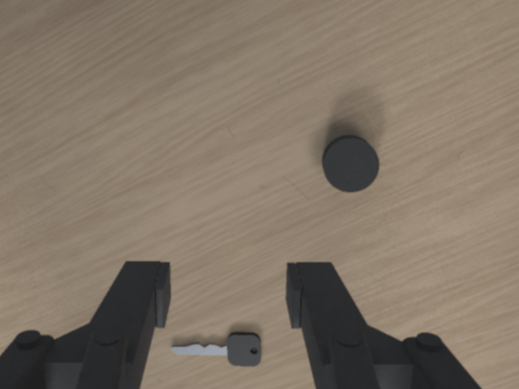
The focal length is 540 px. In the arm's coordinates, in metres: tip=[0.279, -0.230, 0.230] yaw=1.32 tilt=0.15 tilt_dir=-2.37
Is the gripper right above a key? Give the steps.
Key: at (232, 349)
Where the gripper would land: (261, 180)
Offset right in the picture ~ -0.014 m
Offset up in the picture ~ -0.091 m
Picture right, in the arm's axes = (cos(yaw), sin(yaw)) = (cos(1.32), sin(1.32)) = (0.248, 0.969)
Picture up, in the arm's axes = (-sin(yaw), cos(yaw)) = (-0.969, 0.248)
Move = offset right * picture right + offset up * picture up = -0.014 * (0.248, 0.969) + (-0.091) * (-0.969, 0.248) = (0.085, -0.036) m
Goal = tip + move = (0.279, -0.230) + (0.085, -0.036) = (0.364, -0.266) m
Length of the move = sqrt(0.085**2 + (-0.036)**2) = 0.092 m
Lined up (within 0.02 m)? 0.092 >= 0.02, so no
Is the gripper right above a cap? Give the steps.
Cap: at (350, 163)
Where the gripper would land: (261, 180)
Offset right in the picture ~ 0.042 m
Offset up in the picture ~ 0.012 m
Picture right, in the arm's axes = (cos(yaw), sin(yaw)) = (cos(1.32), sin(1.32)) = (0.248, 0.969)
Picture up, in the arm's axes = (-sin(yaw), cos(yaw)) = (-0.969, 0.248)
Move = offset right * picture right + offset up * picture up = 0.042 * (0.248, 0.969) + 0.012 * (-0.969, 0.248) = (-0.001, 0.044) m
Goal = tip + move = (0.279, -0.230) + (-0.001, 0.044) = (0.278, -0.186) m
Length of the move = sqrt((-0.001)**2 + 0.044**2) = 0.044 m
Lined up (within 0.02 m)? 0.044 >= 0.02, so no
